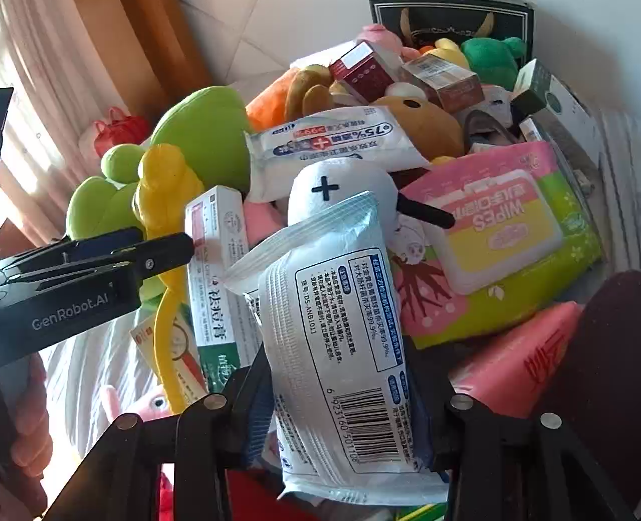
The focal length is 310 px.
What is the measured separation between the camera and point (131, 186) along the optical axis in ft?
0.704

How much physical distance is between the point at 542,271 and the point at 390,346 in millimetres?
141

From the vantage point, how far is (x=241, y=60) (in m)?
0.738

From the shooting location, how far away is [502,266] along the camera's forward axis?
0.163 meters

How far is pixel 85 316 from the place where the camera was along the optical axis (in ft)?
0.281

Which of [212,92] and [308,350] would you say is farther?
[212,92]

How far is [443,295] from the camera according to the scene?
0.555 ft

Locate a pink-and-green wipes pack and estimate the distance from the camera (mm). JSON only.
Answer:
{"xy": [500, 230], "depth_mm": 167}

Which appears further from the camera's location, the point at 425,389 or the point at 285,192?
the point at 285,192

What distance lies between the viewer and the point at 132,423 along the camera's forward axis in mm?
63

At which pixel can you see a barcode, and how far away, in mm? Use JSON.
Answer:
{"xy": [365, 427], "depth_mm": 85}

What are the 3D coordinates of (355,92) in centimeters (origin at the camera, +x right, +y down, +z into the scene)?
(3.0, -15.1, 24.7)

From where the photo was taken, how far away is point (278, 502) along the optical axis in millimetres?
148

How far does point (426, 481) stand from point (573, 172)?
33.7cm

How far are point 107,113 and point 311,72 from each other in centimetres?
168.1

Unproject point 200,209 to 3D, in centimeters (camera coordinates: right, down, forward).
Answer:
(-7.1, -3.0, 17.1)

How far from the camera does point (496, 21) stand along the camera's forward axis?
310mm

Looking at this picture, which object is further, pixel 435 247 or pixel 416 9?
pixel 416 9

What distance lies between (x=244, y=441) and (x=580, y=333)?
132 mm
